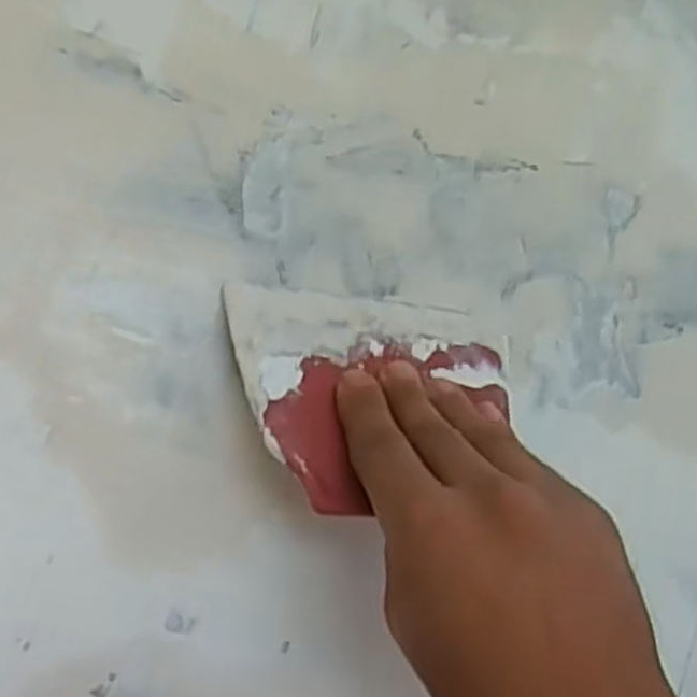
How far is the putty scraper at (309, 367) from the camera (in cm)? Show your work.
Endpoints: (246, 397), (508, 397)
Physical size: about 10.4 cm
Size in pixels = 508 - 246 = 262 px
Focal length: about 840 px
Depth = focal length * physical size / size in pixels = 840 * 10.4 / 262 = 33.3 cm
